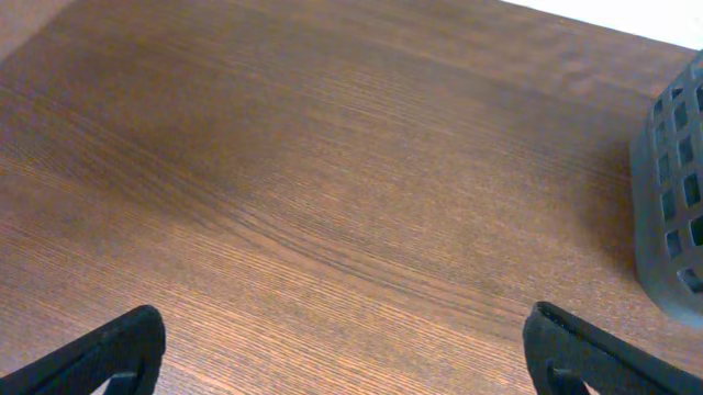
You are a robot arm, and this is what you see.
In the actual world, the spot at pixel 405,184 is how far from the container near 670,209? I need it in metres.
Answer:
0.21 m
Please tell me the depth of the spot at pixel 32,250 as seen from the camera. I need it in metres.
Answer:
0.29 m
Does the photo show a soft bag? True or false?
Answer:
False
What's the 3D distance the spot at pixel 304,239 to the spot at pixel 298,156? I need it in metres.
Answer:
0.09 m
